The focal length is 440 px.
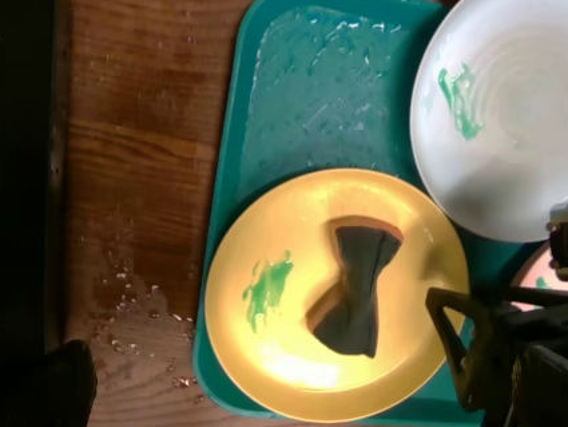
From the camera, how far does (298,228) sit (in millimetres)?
307

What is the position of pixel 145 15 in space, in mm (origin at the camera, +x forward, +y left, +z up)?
(275, 86, 124)

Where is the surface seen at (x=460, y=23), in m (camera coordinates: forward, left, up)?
(0.268, -0.112, 0.121)

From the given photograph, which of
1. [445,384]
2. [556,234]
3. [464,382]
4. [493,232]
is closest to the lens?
[556,234]

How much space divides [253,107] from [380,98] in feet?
0.287

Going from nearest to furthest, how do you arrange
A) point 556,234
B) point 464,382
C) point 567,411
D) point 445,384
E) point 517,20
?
point 567,411
point 556,234
point 464,382
point 517,20
point 445,384

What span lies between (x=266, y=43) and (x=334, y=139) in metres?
0.077

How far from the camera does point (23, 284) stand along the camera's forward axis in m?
0.296

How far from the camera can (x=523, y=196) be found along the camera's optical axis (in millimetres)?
317

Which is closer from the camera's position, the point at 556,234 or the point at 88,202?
the point at 556,234

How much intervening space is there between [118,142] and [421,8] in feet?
0.708

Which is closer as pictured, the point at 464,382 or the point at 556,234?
the point at 556,234

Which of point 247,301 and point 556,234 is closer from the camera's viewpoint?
point 556,234

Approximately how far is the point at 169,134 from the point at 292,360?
7.30 inches

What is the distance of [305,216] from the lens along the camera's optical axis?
30.5 cm

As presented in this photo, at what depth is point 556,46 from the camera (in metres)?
0.288

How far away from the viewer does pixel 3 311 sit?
0.298 m

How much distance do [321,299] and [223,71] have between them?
0.565 feet

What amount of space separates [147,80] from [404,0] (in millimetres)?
172

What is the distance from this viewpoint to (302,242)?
0.309 meters

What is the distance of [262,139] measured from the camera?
29.4 cm

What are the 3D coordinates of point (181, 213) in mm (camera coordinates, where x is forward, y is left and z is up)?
(300, 69, 0)

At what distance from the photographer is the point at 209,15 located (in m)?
0.278
